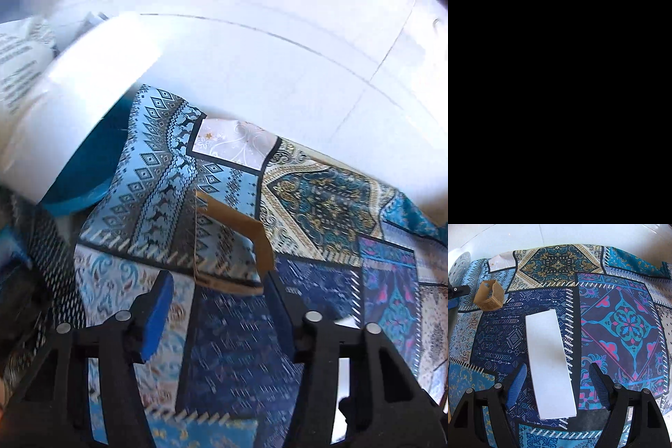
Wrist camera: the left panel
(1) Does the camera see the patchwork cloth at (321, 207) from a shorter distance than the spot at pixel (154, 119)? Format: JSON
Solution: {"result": false}
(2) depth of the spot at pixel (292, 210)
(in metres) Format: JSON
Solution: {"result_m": 0.256}
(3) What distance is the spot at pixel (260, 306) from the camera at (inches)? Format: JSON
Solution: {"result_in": 8.4}
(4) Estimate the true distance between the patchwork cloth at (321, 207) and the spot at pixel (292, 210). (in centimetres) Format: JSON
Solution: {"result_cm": 4.8}
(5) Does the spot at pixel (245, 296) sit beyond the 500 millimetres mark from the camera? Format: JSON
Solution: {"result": false}
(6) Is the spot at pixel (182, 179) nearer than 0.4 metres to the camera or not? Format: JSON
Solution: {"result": true}
